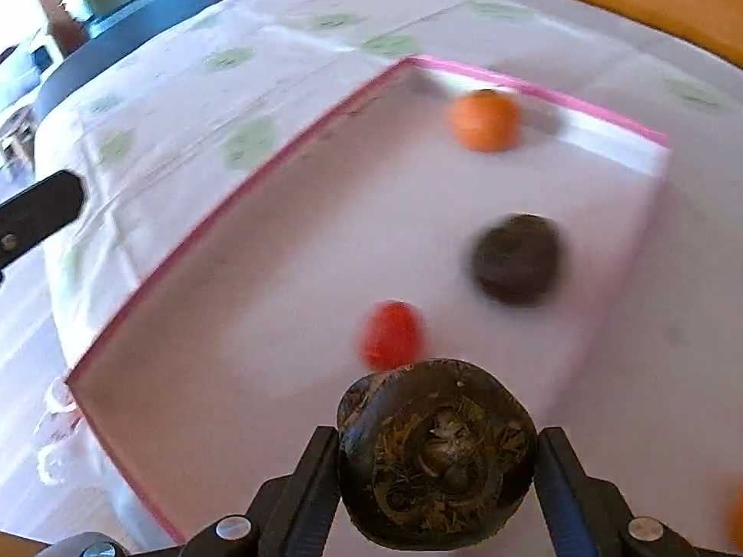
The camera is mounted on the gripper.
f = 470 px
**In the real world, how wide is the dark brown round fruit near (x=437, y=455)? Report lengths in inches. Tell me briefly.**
1.8 inches

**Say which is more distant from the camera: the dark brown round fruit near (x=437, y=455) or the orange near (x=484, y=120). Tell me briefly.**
The farther one is the orange.

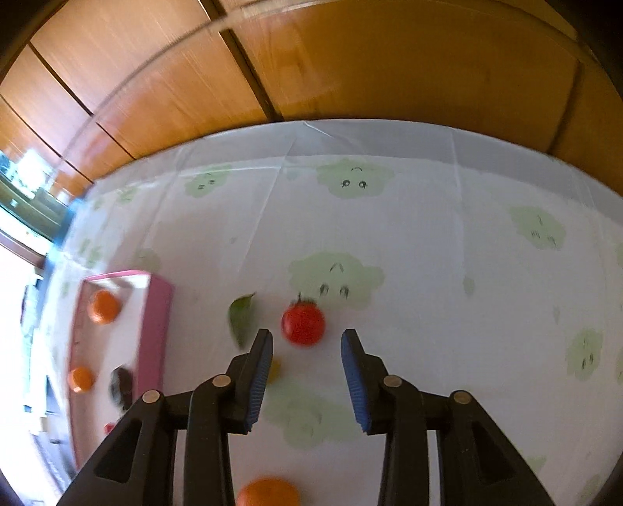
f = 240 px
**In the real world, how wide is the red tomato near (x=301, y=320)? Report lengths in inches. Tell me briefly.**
1.1 inches

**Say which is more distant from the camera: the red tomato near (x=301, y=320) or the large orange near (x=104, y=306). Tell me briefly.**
The farther one is the large orange.

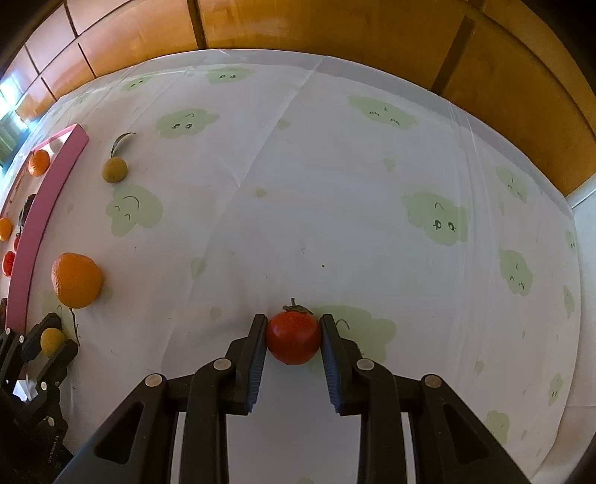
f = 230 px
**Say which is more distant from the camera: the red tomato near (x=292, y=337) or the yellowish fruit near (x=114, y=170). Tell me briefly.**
The farther one is the yellowish fruit.

